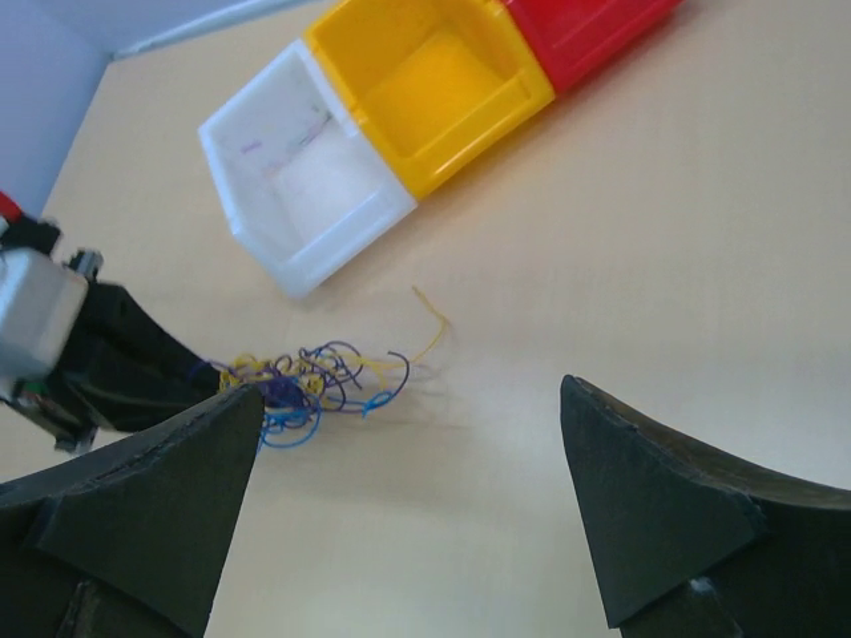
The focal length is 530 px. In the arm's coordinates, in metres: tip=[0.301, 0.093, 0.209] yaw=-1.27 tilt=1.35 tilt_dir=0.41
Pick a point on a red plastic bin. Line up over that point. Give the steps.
Red plastic bin: at (575, 36)
Where the gripper would land: (564, 481)
Error right in the image ≈ 0.058 m
Error up in the image ≈ 0.264 m
Image right, in the arm's axes = (cos(yaw), sin(yaw)) = (cos(-1.27), sin(-1.27)) = (0.296, -0.955)
Image up, in the arm's axes = (-sin(yaw), cos(yaw)) = (0.955, 0.296)
Move = error right × image right + error up × image up = 0.058 × (0.296, -0.955) + 0.264 × (0.955, 0.296) = (0.269, 0.023) m
Goal = tip + move = (0.301, 0.093) + (0.269, 0.023) = (0.570, 0.116) m
Length of the move = √(0.269² + 0.023²) = 0.270 m
Lined up before the move (within 0.02 m)? 0.270 ≥ 0.02, so no
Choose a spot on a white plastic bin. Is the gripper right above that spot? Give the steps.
White plastic bin: at (309, 193)
Where the gripper would land: (564, 481)
Error right in the image ≈ -0.192 m
Error up in the image ≈ 0.264 m
Image right, in the arm's axes = (cos(yaw), sin(yaw)) = (cos(-1.27), sin(-1.27)) = (0.296, -0.955)
Image up, in the arm's axes = (-sin(yaw), cos(yaw)) = (0.955, 0.296)
Move = error right × image right + error up × image up = -0.192 × (0.296, -0.955) + 0.264 × (0.955, 0.296) = (0.195, 0.262) m
Goal = tip + move = (0.301, 0.093) + (0.195, 0.262) = (0.496, 0.355) m
Length of the move = √(0.195² + 0.262²) = 0.327 m
Lined up (within 0.02 m)? 0.327 ≥ 0.02, so no
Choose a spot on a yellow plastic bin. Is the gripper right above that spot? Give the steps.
Yellow plastic bin: at (435, 79)
Where the gripper would land: (564, 481)
Error right in the image ≈ -0.062 m
Error up in the image ≈ 0.334 m
Image right, in the arm's axes = (cos(yaw), sin(yaw)) = (cos(-1.27), sin(-1.27)) = (0.296, -0.955)
Image up, in the arm's axes = (-sin(yaw), cos(yaw)) = (0.955, 0.296)
Move = error right × image right + error up × image up = -0.062 × (0.296, -0.955) + 0.334 × (0.955, 0.296) = (0.301, 0.158) m
Goal = tip + move = (0.301, 0.093) + (0.301, 0.158) = (0.602, 0.251) m
Length of the move = √(0.301² + 0.158²) = 0.340 m
Lined up (within 0.02 m)? 0.340 ≥ 0.02, so no
